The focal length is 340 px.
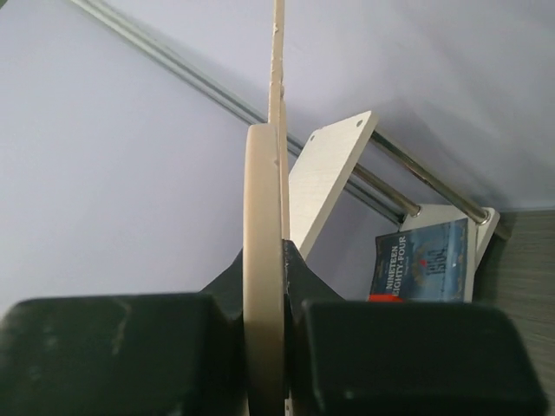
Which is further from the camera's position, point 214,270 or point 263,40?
point 214,270

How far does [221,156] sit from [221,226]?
0.152 meters

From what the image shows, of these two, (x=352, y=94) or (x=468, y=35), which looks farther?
(x=352, y=94)

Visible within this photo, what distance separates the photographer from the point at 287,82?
60.3 cm

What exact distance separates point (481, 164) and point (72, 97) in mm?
749

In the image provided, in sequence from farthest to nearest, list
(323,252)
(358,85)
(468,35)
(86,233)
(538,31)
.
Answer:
(323,252) > (86,233) > (358,85) > (468,35) > (538,31)

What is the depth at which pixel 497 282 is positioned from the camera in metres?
0.562

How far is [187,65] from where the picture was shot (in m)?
0.700

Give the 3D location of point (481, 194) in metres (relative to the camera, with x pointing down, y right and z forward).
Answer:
(-0.024, 0.379, 0.630)

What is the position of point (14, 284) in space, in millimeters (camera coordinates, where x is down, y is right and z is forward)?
(136, -468, 594)

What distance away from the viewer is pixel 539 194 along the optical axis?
55.0cm

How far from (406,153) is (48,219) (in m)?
0.634

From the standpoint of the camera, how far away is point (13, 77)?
0.613 meters

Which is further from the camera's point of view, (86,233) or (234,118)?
(234,118)

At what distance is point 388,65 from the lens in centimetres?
46.0

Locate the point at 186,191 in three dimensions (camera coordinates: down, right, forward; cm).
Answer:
(-3.3, -19.4, 70.8)

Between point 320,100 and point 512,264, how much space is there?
427 mm

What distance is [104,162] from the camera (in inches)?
25.94

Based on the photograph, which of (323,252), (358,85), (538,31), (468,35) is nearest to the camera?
(538,31)

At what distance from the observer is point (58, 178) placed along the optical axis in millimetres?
630

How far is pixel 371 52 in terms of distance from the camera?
0.454 metres

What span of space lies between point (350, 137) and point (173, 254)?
0.429 m

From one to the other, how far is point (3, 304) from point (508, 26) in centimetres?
83.3
